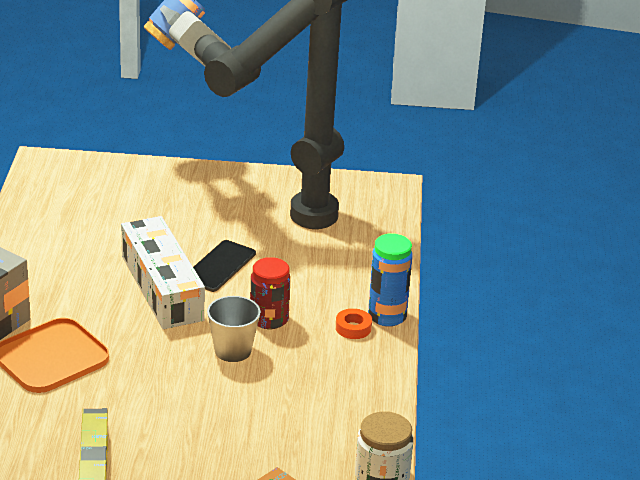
In this picture, how far from the camera is the jar at <384, 447>? (in centimeters) Number only. 241
In this picture, how far from the camera is the box at <163, 272>? (in centimeters) Number only. 278
In this picture, how far from the camera is pixel <243, 339>? (in centimeters) Number only. 267
In this picture, how far from the camera is pixel <309, 110>? (in centimeters) Number only. 292
In this picture, how far from the camera is pixel <209, 319>? (in centimeters) Number only. 267
In this picture, how far from the camera is pixel <359, 235>? (in centimeters) Number only. 302
camera to pixel <266, 161> distance pls
(in centimeters) Number only. 491
